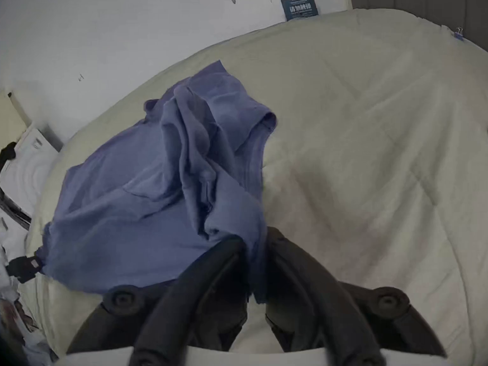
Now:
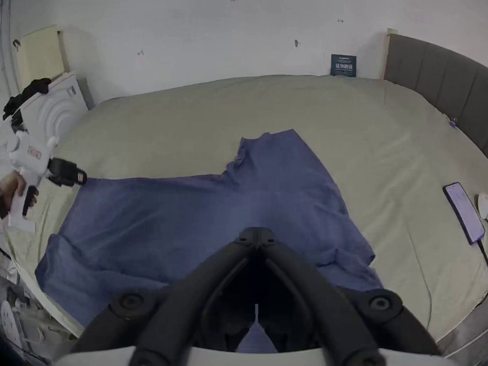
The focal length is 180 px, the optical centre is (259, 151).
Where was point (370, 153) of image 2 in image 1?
[353, 98]
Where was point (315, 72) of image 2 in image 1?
[267, 23]
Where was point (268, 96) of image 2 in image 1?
[202, 67]
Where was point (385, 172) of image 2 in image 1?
[392, 129]
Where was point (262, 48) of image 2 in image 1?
[196, 19]
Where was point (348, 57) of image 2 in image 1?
out of view
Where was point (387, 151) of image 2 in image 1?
[383, 88]
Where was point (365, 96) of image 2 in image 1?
[332, 27]
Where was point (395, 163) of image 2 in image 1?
[404, 106]
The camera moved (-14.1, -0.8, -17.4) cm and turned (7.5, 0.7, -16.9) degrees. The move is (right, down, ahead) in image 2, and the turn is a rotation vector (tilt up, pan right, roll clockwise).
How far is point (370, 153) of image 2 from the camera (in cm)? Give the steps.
Match in image 1: (353, 98)
Lens distortion: too large to triangulate
Estimated depth ≈ 38.5 cm
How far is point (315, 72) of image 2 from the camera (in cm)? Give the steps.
Match in image 1: (267, 23)
Lens distortion: too large to triangulate
Estimated depth ≈ 100.5 cm
